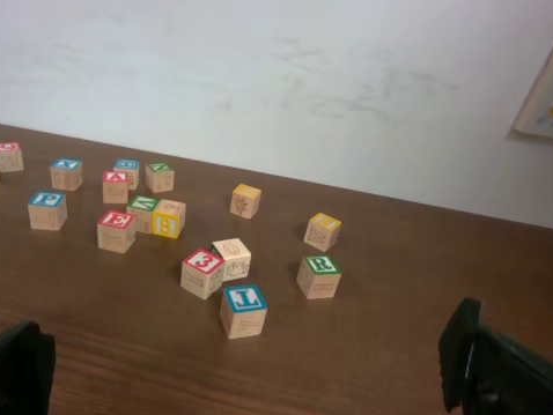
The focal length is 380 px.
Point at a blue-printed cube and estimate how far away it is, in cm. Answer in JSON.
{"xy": [45, 207], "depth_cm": 39.6}
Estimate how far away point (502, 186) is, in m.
0.586
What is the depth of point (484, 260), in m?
0.487
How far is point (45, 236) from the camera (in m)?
0.402
